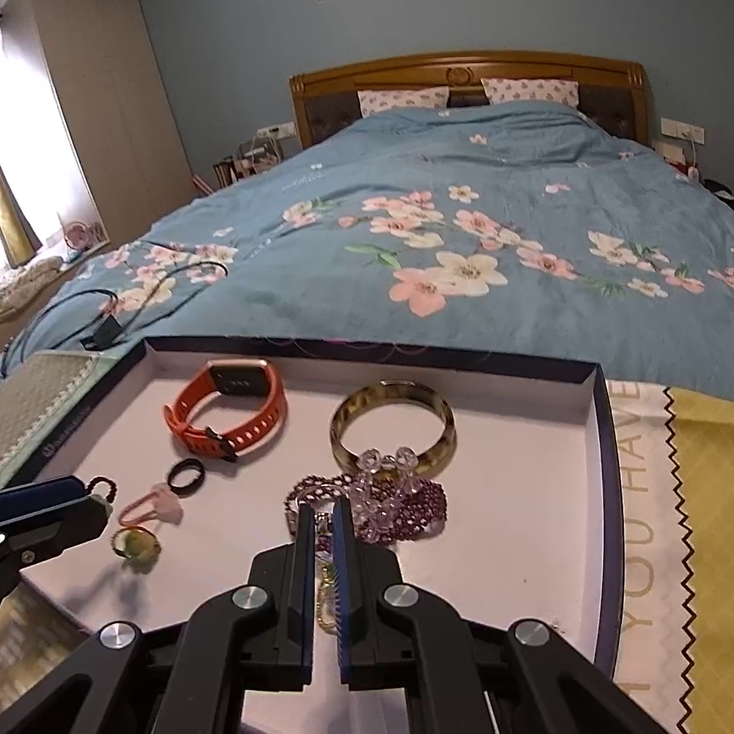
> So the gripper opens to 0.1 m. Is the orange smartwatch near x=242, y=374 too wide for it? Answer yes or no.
No
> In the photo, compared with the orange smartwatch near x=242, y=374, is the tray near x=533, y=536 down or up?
down
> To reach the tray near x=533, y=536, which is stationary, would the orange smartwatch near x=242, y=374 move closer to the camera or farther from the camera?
closer
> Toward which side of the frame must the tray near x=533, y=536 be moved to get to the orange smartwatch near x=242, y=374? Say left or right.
left
